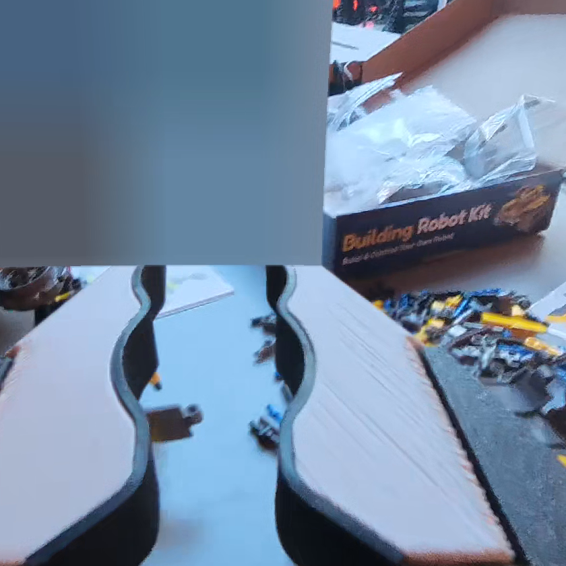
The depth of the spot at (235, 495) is 26 centimetres.
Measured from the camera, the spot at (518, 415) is 31 centimetres away.
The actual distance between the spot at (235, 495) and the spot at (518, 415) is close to 16 centimetres.
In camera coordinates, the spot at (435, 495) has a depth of 7 centimetres.
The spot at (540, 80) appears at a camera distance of 61 centimetres.
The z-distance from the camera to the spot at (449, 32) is 75 centimetres.
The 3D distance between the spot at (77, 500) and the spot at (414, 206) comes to 39 centimetres.
